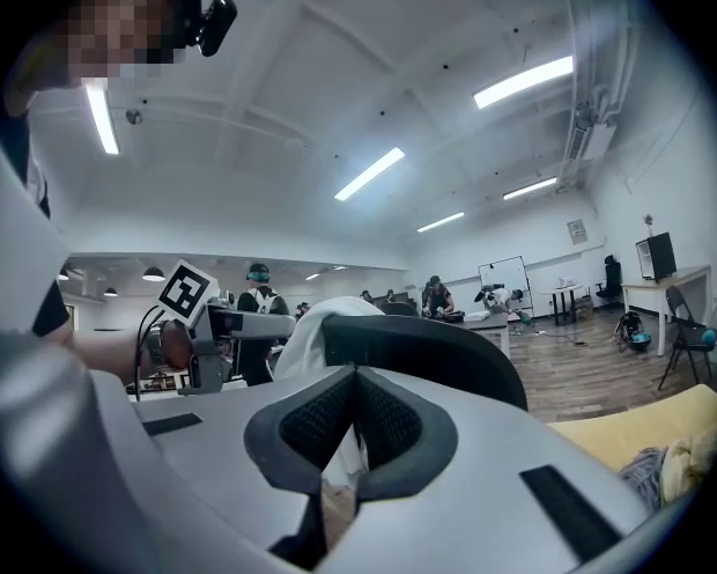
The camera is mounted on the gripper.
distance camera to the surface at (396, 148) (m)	1.74
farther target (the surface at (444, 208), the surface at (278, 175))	surface at (444, 208)
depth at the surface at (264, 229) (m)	3.42
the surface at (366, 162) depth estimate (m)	2.92
